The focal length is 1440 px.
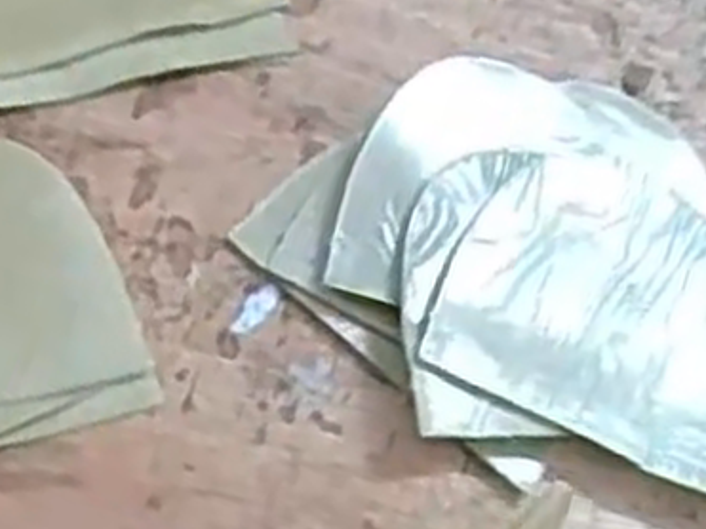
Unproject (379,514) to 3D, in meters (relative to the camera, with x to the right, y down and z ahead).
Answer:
(0.006, 0.065, 0.380)

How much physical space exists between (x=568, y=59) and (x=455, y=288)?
0.335 feet

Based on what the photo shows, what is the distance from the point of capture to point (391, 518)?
381 mm

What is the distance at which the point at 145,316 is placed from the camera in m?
0.39

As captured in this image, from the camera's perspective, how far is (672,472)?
15.37 inches

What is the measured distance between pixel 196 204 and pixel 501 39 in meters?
0.11

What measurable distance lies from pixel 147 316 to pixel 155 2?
0.10 meters

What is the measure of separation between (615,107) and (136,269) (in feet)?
0.50

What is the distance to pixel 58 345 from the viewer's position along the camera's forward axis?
1.232ft

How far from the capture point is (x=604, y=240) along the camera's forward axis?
0.41m

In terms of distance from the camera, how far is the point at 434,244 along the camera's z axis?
40.0cm

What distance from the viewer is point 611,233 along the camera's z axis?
41.6 centimetres

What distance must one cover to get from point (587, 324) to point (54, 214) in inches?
5.75

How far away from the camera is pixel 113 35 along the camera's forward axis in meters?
0.43

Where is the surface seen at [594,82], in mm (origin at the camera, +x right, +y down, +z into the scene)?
(70, -54, 456)

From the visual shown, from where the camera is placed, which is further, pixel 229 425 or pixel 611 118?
pixel 611 118

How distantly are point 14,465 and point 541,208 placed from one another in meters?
0.16

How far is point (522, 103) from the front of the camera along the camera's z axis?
0.43m

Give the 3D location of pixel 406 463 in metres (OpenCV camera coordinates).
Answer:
(0.013, 0.053, 0.388)
